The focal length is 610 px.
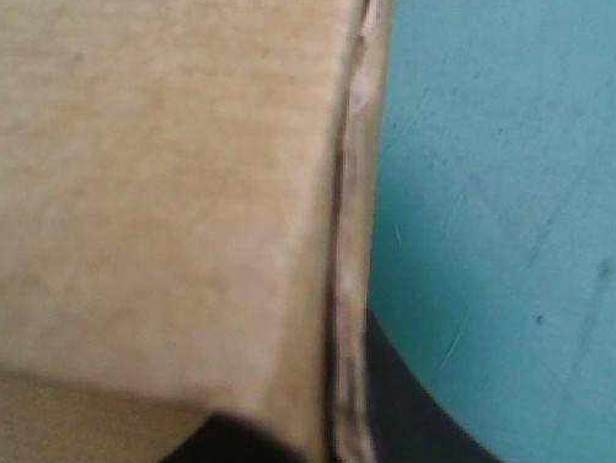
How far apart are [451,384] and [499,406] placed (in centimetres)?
2.3

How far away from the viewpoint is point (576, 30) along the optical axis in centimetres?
28.5

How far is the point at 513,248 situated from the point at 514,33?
0.104 m

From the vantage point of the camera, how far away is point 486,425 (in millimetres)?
285

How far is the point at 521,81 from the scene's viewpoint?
288 mm

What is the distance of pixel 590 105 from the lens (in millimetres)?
282

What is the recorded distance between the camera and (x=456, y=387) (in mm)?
288

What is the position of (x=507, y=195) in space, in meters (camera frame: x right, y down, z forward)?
(0.095, -0.017, 0.287)

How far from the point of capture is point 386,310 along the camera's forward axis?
0.968 ft

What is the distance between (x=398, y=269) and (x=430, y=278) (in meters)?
0.016

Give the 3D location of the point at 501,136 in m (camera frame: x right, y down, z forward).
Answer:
(0.093, -0.046, 0.288)

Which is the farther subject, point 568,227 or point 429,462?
point 568,227

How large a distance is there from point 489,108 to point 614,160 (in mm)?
61

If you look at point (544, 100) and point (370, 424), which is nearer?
point (370, 424)

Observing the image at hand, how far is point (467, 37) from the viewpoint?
11.58 inches

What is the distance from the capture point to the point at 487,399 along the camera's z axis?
11.23 inches

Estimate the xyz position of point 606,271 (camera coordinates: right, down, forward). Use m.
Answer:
(0.136, 0.018, 0.277)

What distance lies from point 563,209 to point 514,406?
0.093 metres

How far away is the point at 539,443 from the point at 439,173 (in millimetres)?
131

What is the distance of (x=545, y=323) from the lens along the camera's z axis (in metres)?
0.281

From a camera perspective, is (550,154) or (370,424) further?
(550,154)
